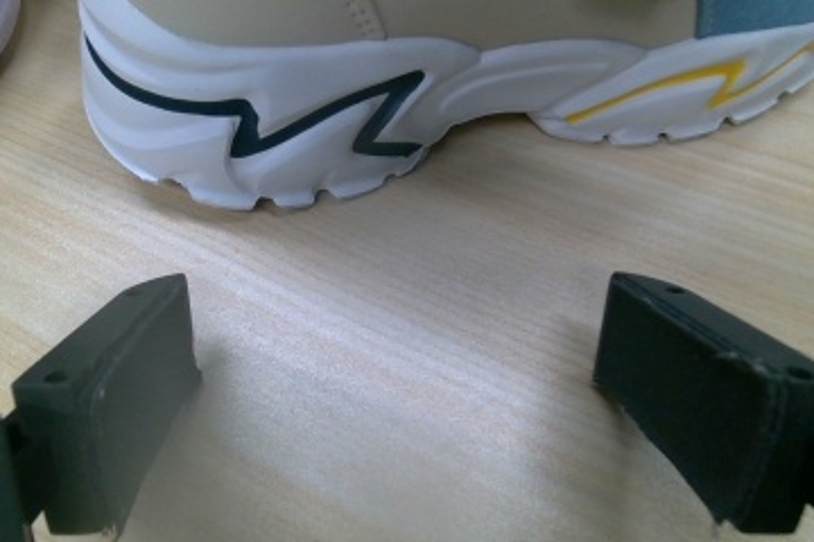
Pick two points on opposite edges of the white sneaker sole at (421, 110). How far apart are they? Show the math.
Real span ≈ 16.7 cm
Edge pixels: (86, 102), (749, 119)
Apparent span = √((749 − 86)² + (119 − 102)²) = 663 px
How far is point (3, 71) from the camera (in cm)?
14.4
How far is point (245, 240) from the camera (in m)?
0.116
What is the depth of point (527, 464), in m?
0.092
